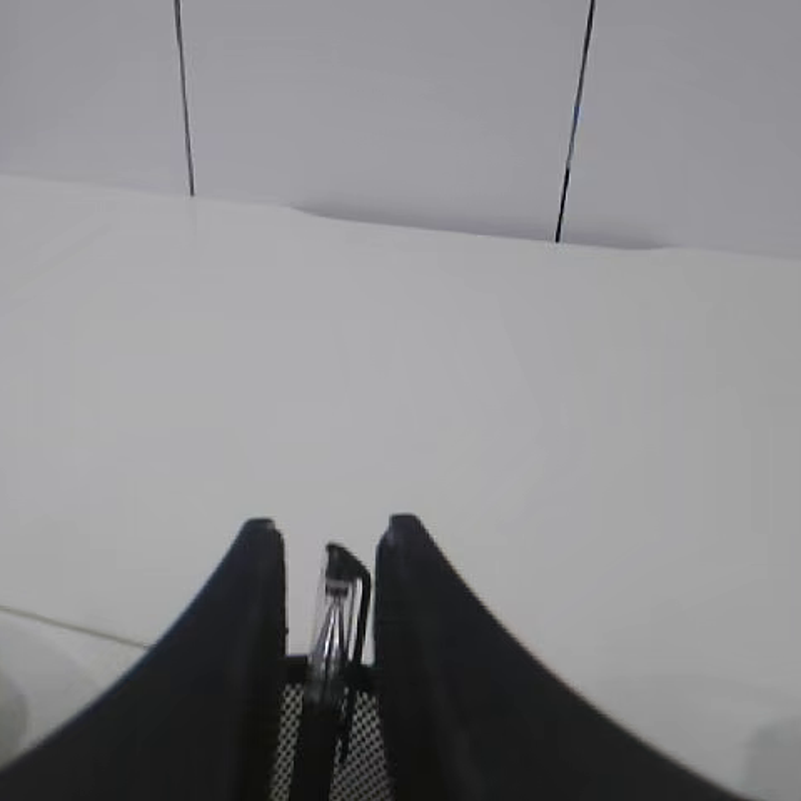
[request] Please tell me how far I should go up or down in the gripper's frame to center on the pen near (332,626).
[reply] 3.0 in down
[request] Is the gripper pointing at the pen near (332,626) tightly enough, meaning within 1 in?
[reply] no
